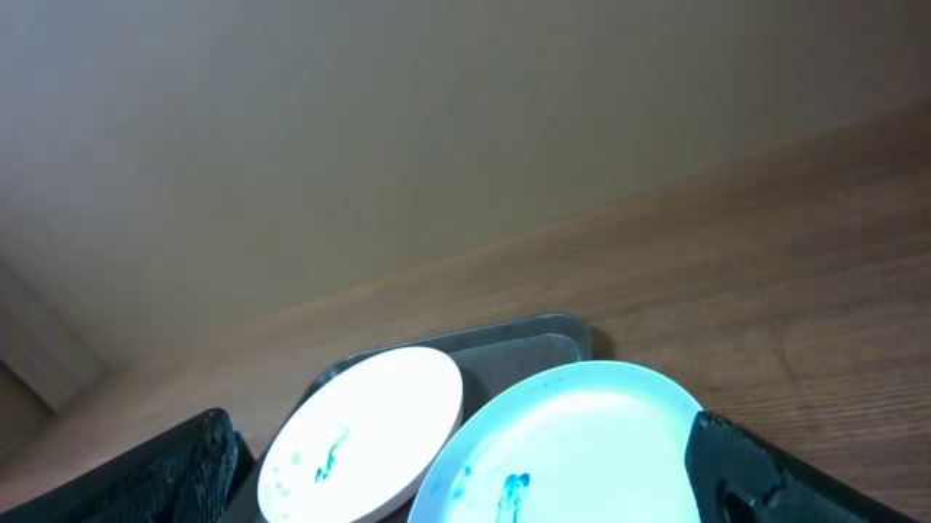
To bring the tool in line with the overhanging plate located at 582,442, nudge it right.
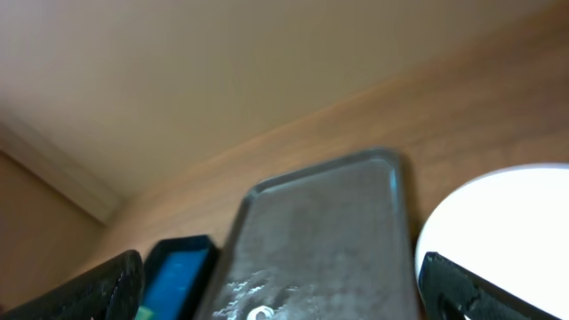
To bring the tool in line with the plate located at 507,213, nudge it right.
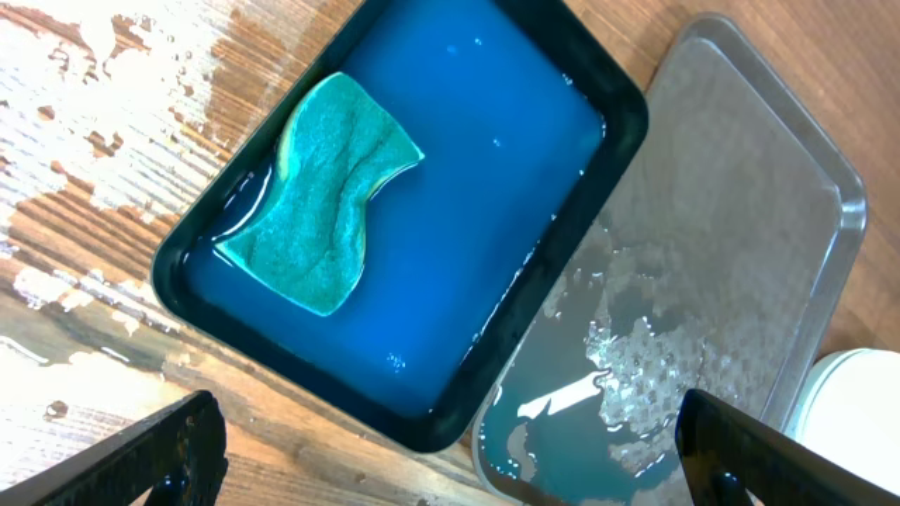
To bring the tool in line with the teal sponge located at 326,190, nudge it left.
